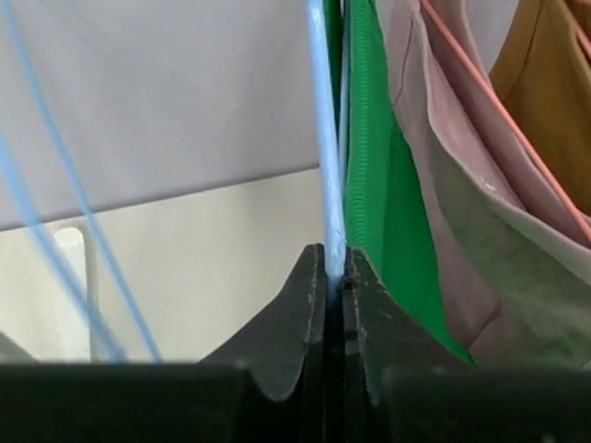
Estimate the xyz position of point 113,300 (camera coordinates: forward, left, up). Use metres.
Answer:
(0.617, 0.180, -0.078)

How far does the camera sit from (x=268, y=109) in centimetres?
56.5

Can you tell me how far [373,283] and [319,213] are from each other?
533 millimetres

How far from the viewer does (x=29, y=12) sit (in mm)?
419

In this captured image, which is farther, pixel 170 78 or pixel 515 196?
pixel 170 78

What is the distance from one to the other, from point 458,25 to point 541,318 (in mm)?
185

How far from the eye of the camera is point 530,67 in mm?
394

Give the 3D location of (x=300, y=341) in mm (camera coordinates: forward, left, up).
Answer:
(90, -1, -18)

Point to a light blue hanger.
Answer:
(322,90)

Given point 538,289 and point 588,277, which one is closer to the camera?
point 588,277

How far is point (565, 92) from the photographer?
0.360 m

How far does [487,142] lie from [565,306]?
0.359 ft

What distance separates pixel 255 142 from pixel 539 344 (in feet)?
1.126

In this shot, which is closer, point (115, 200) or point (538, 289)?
point (538, 289)

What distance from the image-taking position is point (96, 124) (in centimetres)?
53.6

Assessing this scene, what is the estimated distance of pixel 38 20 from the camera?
0.427 meters

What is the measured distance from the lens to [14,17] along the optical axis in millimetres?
421

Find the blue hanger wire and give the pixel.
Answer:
(339, 266)

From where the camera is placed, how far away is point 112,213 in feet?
2.176
